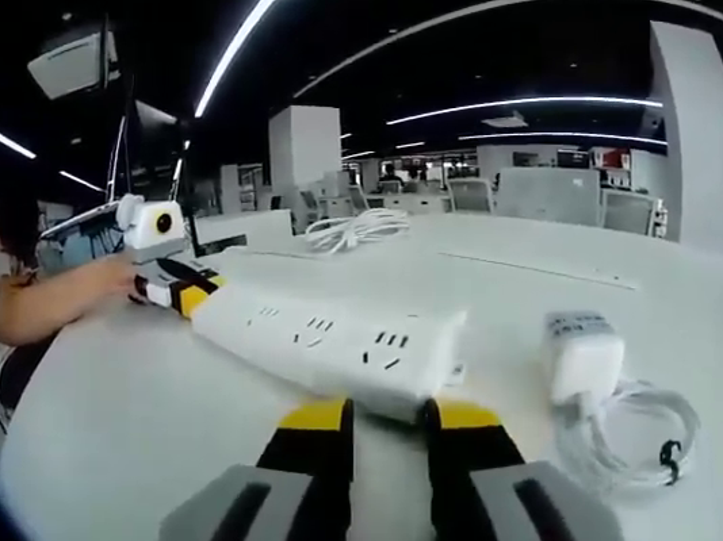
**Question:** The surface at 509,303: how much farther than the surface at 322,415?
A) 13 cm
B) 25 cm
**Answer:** A

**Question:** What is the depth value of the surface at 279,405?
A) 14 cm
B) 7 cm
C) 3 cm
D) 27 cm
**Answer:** A

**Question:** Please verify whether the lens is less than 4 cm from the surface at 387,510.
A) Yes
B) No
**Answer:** B

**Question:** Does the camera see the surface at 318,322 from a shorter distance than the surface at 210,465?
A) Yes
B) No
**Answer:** B

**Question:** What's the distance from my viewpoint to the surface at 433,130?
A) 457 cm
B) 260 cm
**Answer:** A

